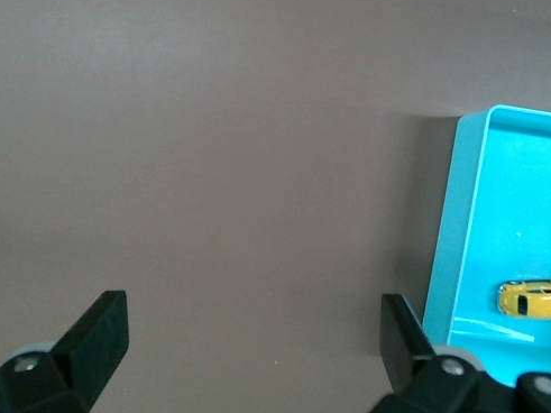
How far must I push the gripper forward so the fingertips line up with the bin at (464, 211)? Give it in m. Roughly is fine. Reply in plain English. The fingertips would draw level with the bin at (464, 211) after a forward move of 0.34m.
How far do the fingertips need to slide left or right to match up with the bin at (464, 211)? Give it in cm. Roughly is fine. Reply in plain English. The left-right offset of the bin at (464, 211) with respect to the end effector is 22cm right.
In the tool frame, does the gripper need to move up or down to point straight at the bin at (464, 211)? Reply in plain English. For pointing at the bin at (464, 211), the required vertical shift in the gripper frame is down.
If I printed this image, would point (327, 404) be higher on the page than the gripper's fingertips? No.
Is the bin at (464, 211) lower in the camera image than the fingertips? No.
